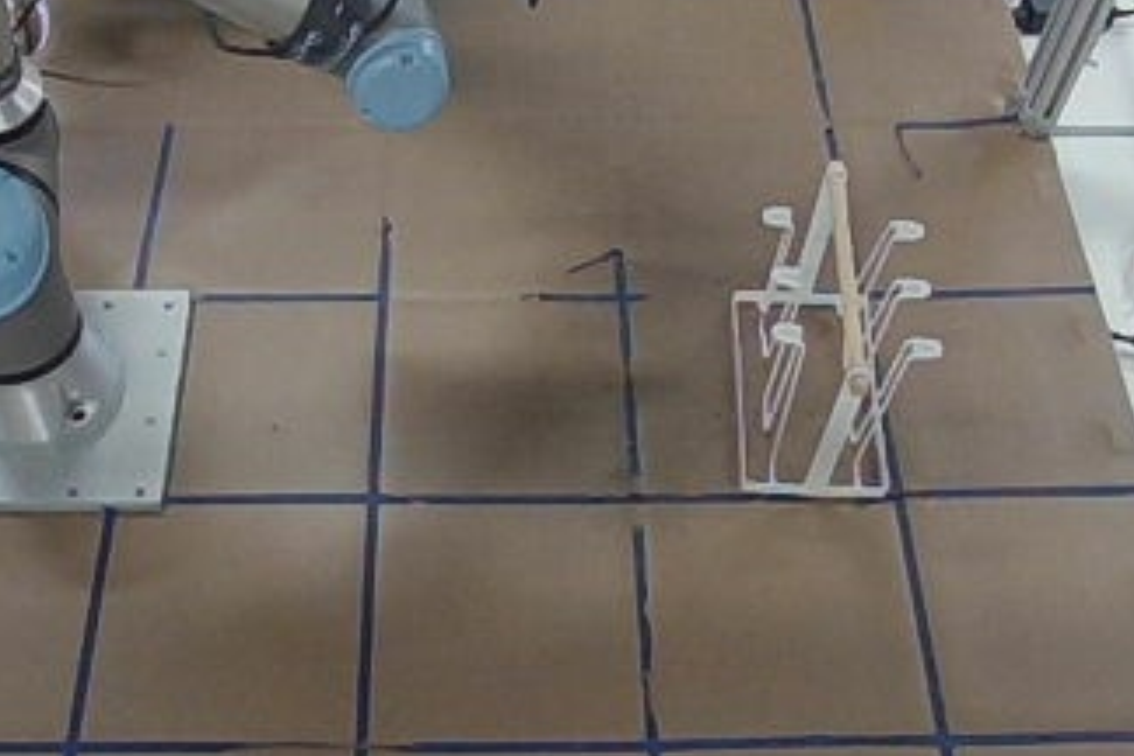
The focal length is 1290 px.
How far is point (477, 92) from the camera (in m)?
1.442
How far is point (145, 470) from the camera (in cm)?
118.4
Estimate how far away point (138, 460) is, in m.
1.188
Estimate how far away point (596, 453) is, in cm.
120.1
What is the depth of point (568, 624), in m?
1.116
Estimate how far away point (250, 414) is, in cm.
122.8
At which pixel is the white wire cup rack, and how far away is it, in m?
(813, 383), 1.229 m
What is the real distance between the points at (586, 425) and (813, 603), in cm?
27.0
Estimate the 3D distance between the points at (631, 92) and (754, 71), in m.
0.143
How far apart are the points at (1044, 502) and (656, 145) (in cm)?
56.2
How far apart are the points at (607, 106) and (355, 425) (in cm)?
50.4
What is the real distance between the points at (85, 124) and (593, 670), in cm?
84.7
